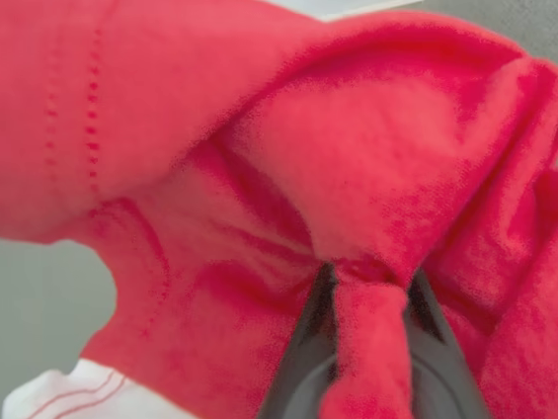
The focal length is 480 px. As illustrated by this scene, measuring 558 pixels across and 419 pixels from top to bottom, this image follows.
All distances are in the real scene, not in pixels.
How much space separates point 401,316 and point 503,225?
0.030 m

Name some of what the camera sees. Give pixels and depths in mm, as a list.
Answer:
- red garment [339,142]: 83 mm

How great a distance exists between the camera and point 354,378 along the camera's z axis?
0.069m

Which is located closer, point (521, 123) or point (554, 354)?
point (554, 354)

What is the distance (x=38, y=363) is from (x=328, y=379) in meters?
0.467

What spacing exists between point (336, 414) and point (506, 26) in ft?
1.321

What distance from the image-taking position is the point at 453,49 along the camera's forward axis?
0.100m

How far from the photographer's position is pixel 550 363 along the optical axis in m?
0.074

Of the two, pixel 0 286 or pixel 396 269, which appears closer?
pixel 396 269

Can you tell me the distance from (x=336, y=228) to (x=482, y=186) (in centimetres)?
3.4

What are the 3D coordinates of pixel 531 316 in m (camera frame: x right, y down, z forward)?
(0.044, 0.019, 0.078)

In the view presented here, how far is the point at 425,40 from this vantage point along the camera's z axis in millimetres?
97

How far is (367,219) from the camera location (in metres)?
0.080

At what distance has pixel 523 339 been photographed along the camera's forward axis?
78mm

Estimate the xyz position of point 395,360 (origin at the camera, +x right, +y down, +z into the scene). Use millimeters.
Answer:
(18, 23, 70)

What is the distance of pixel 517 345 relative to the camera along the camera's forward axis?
0.256ft

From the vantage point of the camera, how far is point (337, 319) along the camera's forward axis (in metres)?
0.080
